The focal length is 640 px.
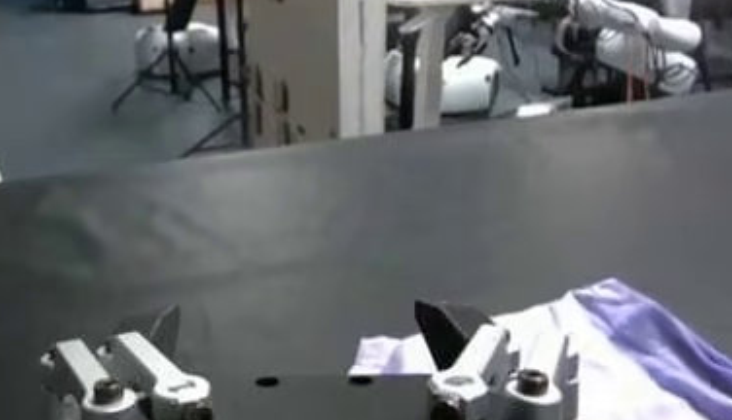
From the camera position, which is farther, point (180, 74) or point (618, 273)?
point (180, 74)

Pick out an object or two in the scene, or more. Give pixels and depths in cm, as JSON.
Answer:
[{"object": "shirt", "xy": [703, 411], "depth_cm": 31.6}]

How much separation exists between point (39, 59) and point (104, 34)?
78.4 cm

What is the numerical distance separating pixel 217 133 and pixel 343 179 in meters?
2.29

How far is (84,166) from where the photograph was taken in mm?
2513

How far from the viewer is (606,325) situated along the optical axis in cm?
37.0

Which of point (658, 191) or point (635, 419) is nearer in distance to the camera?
point (635, 419)

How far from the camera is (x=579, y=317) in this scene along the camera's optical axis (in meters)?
0.38

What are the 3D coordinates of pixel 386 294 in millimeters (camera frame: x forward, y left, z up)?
(416, -11, -53)

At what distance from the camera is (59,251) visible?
0.44 m

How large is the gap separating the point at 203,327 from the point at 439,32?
1.39 meters

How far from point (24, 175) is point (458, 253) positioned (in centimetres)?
242.7

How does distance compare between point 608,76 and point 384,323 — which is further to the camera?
point 608,76

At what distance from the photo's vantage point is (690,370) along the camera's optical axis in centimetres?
33.7

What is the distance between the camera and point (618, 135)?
0.69 metres

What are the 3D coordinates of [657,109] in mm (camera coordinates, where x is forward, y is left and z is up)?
(756, -320, 113)

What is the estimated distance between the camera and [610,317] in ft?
1.22

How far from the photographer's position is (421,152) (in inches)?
24.47
